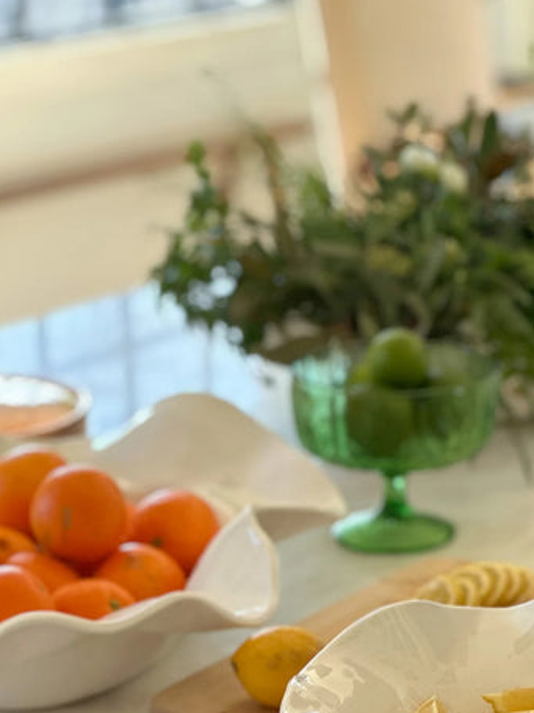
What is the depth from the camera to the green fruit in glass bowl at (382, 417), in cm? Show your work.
Edges: (377, 386), (377, 458)
Physical span across the view ~ 6.5 cm
Apparent span = 458 - 386 = 72 px
Focal length ~ 1530 px
Depth = focal length * physical span / apparent span = 1530 * 6.5 / 72 = 138.1 cm
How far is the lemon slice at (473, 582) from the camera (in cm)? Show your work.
Edges: (448, 583), (493, 583)
Physical span across the view ~ 3.5 cm
Apparent span = 493 - 448 = 45 px
Depth = focal length * physical span / apparent span = 1530 * 3.5 / 45 = 119.0 cm
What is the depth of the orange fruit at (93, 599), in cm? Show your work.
Edges: (52, 601), (135, 601)
Physical span across the view ~ 5.7 cm
Apparent span = 135 - 52 = 83 px
Depth = focal length * physical span / apparent span = 1530 * 5.7 / 83 = 105.1 cm
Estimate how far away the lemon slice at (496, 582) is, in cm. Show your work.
Edges: (497, 563), (495, 607)
Physical span across the view ~ 3.4 cm
Apparent span = sqrt((497 - 495)**2 + (607 - 563)**2) = 44 px
Depth = focal length * physical span / apparent span = 1530 * 3.4 / 44 = 118.2 cm
